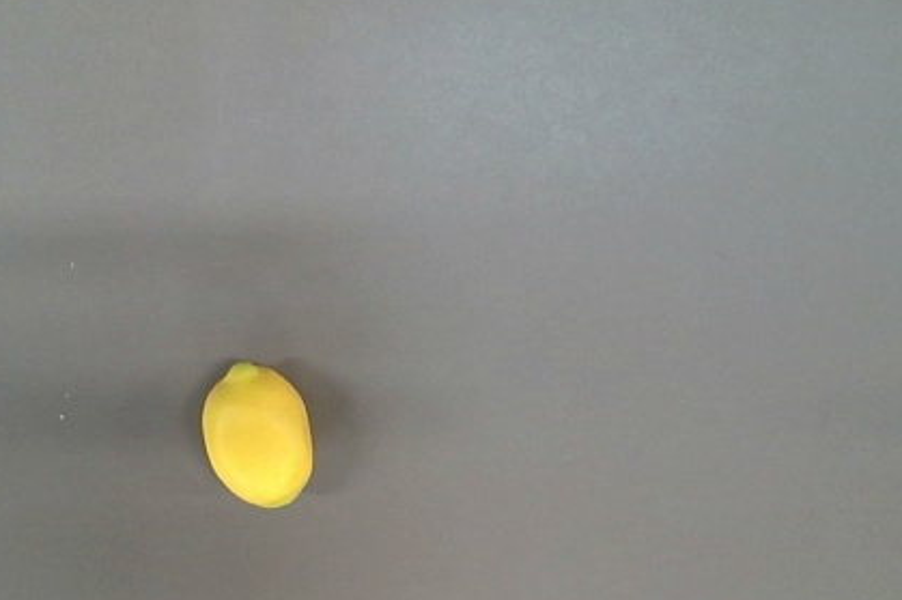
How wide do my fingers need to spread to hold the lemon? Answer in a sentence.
The lemon measures 63 millimeters across.
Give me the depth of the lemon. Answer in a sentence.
From the viewpoint of this photo, the lemon is 481 millimeters away.
